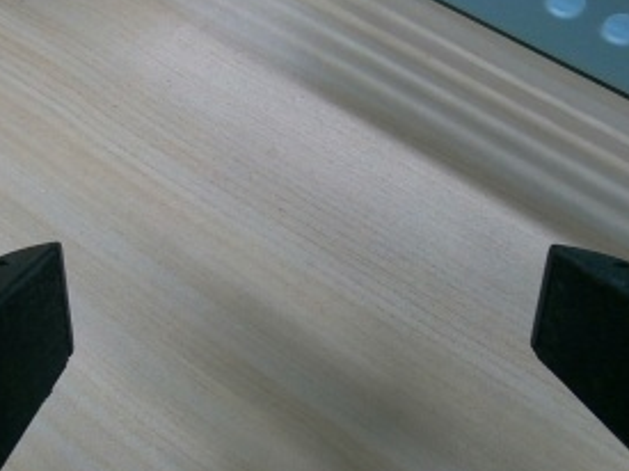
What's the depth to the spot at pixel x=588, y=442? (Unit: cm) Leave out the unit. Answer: 13.0
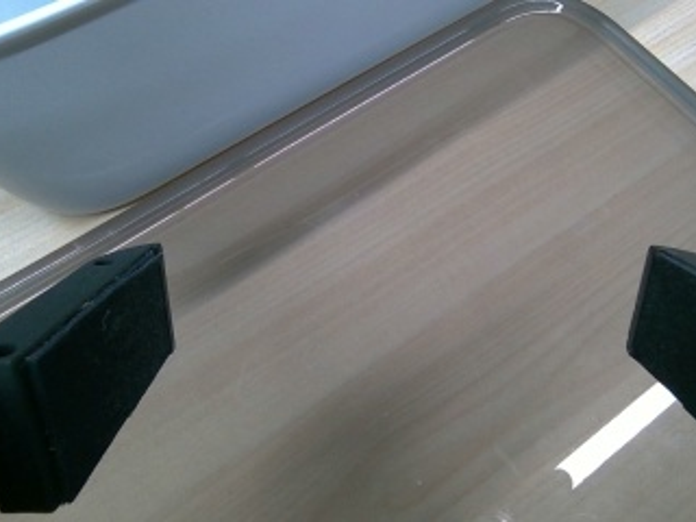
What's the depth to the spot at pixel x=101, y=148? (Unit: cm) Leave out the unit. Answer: 13.5
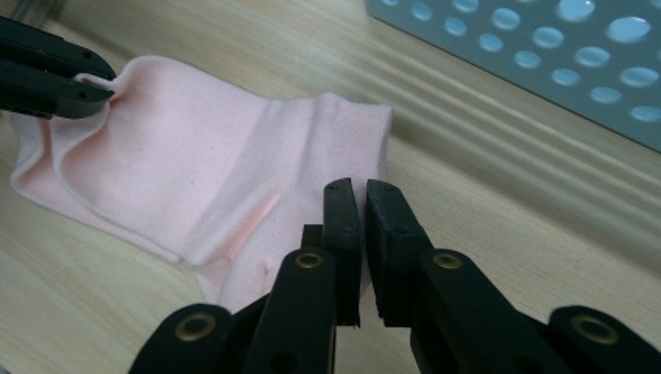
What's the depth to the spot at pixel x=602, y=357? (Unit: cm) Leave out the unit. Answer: 4.9
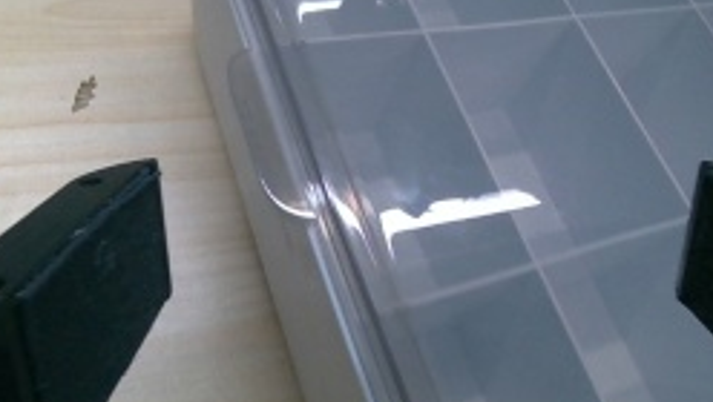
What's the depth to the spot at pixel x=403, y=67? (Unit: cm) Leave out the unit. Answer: 17.7
